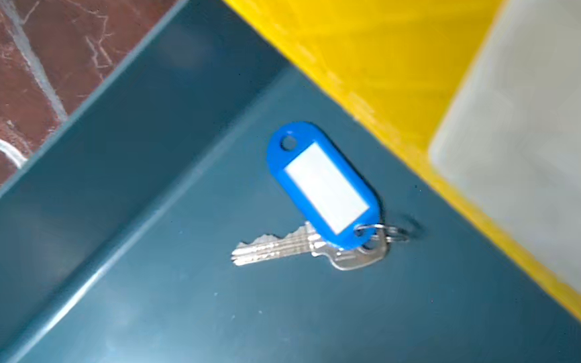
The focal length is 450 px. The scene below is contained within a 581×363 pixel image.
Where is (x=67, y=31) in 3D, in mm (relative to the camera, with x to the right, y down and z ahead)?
(-135, -83, 292)

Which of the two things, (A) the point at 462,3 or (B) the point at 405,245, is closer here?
(A) the point at 462,3

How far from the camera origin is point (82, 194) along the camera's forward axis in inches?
5.38

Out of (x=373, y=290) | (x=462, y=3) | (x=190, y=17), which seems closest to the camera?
(x=462, y=3)

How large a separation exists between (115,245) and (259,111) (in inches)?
2.66

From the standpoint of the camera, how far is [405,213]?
0.150 meters

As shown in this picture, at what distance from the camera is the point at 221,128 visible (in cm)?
16.3

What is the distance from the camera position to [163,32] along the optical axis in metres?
0.120

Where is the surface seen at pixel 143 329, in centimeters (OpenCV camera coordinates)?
(-5.0, 4.8, 15.2)

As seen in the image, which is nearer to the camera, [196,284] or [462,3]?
[462,3]

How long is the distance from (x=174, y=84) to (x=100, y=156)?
28 millimetres

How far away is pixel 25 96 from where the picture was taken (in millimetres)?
276

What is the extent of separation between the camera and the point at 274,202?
0.157m

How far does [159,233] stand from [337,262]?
0.209 feet

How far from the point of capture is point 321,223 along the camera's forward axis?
150mm

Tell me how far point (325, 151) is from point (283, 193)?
0.064 ft

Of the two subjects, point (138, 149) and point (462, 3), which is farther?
point (138, 149)

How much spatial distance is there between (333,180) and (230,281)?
0.156 ft

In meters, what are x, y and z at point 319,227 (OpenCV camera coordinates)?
(0.010, 0.015, 0.150)

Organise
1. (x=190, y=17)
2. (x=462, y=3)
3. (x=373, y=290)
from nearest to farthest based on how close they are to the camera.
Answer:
1. (x=462, y=3)
2. (x=190, y=17)
3. (x=373, y=290)

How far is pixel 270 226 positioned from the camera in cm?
15.5

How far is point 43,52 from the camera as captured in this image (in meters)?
0.287
